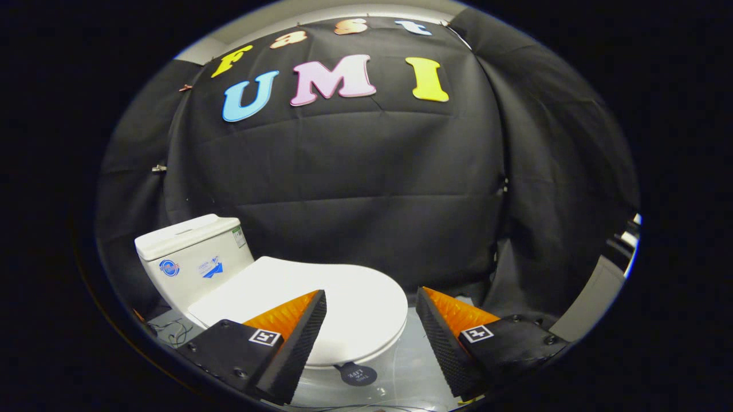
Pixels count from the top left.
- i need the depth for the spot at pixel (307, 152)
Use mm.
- About 655 millimetres from the camera.
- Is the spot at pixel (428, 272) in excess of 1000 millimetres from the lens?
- no
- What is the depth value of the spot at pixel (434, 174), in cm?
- Somewhere near 68.9 centimetres.
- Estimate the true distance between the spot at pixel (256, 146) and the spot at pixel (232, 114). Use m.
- The distance is about 0.295 metres.
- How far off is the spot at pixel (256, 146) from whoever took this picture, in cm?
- 63.6 centimetres from the camera.
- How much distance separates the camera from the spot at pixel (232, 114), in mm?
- It's about 587 millimetres away.
